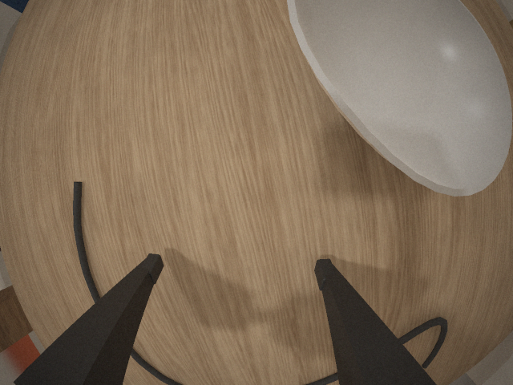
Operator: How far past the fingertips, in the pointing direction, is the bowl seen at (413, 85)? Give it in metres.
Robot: ~0.034 m
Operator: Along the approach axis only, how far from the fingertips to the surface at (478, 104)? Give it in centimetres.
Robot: ~1.0 cm
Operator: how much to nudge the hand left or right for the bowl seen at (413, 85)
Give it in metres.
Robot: Right: 0.107 m
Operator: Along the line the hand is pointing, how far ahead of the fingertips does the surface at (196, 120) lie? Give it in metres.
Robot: ~0.035 m
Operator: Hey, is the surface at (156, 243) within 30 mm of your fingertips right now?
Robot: No
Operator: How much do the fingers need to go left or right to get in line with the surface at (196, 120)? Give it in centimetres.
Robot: Left: 2.3 cm
